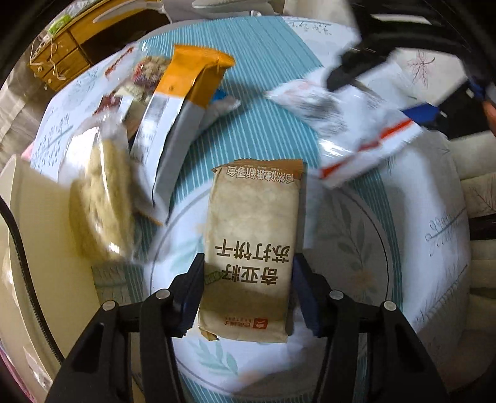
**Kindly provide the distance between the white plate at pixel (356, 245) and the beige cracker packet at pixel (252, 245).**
3 inches.

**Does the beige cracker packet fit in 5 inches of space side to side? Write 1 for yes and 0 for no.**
1

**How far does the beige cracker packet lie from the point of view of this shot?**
4 inches.

